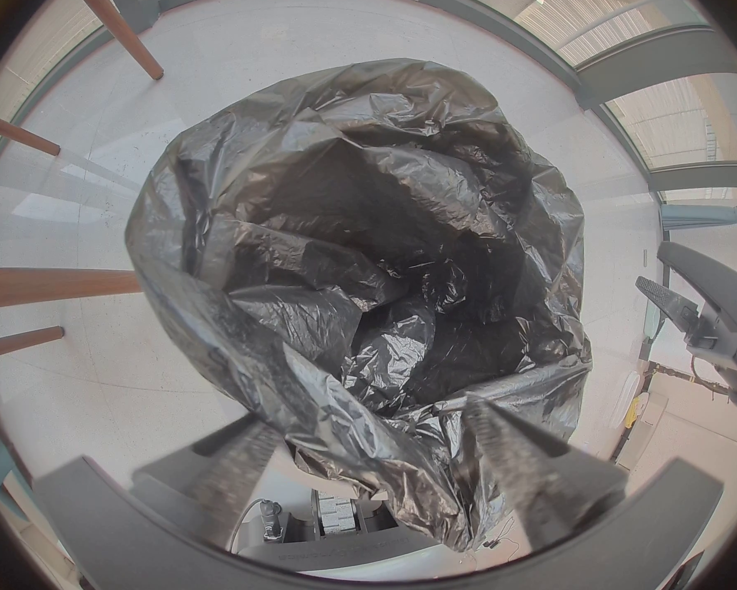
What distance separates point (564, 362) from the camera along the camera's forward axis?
0.107 meters

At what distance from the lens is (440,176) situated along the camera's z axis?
0.288 ft

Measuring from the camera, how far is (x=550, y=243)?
0.318 ft

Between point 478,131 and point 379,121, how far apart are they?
0.051 metres

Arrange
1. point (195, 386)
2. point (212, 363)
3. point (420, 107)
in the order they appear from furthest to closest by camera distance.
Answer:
point (195, 386) → point (420, 107) → point (212, 363)

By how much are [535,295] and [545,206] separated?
5.3 cm

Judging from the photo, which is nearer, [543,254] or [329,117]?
[329,117]

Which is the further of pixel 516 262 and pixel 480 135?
pixel 516 262

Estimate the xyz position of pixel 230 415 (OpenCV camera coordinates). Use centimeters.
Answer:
(-23.5, 20.4, 30.2)

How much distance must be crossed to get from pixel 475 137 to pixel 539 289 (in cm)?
9.4

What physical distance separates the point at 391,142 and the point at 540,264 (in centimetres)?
10.4

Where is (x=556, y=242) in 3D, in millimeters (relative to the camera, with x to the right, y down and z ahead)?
(104, -29, 94)

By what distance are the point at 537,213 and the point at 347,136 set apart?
0.105m

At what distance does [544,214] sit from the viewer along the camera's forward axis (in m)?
0.093

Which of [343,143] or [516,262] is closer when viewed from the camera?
[343,143]

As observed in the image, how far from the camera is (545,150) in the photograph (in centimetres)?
42.7

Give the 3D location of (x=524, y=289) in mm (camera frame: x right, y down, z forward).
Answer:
(99, -3, 119)

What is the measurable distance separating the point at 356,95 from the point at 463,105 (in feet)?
0.165

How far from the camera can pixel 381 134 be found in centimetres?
7.9

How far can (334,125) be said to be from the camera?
2.88 inches

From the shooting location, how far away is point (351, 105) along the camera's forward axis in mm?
74

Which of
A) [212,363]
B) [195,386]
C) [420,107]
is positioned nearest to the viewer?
[212,363]

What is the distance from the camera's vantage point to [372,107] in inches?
2.95
